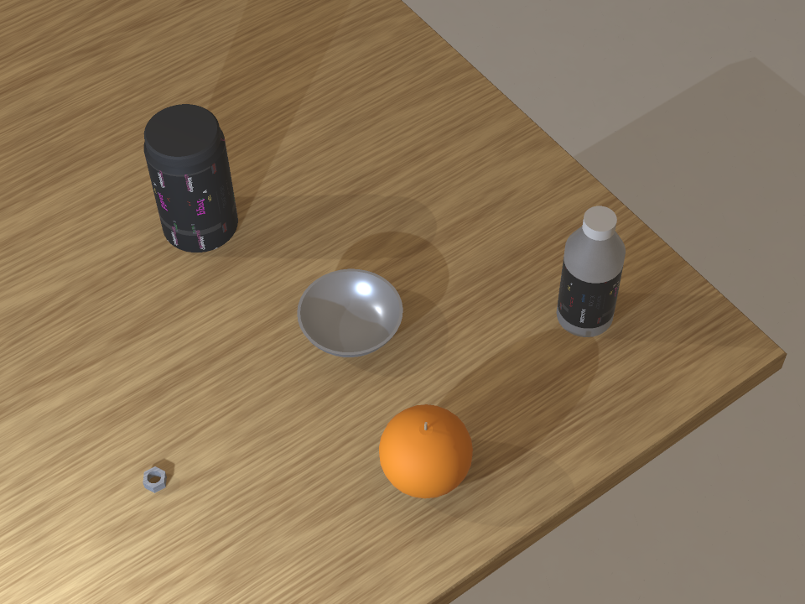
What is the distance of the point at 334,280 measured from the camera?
1388 mm

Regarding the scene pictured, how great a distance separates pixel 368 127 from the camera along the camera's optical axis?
1.539 m

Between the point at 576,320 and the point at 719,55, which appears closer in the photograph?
the point at 576,320

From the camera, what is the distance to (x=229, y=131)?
1539mm

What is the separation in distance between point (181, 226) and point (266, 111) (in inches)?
8.58

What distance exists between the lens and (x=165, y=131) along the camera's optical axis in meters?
1.341

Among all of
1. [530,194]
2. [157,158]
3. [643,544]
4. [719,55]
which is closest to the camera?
[157,158]

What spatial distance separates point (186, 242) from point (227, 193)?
71mm

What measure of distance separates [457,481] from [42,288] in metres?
0.481

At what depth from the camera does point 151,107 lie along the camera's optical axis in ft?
5.121

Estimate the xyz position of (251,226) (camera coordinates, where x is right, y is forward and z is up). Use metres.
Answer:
(-0.157, 1.459, 0.078)

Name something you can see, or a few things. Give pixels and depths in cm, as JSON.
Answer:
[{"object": "jar", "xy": [190, 178], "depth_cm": 134.0}, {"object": "bottle", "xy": [591, 274], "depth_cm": 129.2}]

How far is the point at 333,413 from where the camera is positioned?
1325mm

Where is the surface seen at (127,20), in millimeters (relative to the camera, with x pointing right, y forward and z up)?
(-323, 1644, 330)

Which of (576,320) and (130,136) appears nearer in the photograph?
(576,320)

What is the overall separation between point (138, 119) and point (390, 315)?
1.293 ft

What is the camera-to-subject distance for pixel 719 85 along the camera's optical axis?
2458 millimetres

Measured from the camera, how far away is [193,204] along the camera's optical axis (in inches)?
53.98
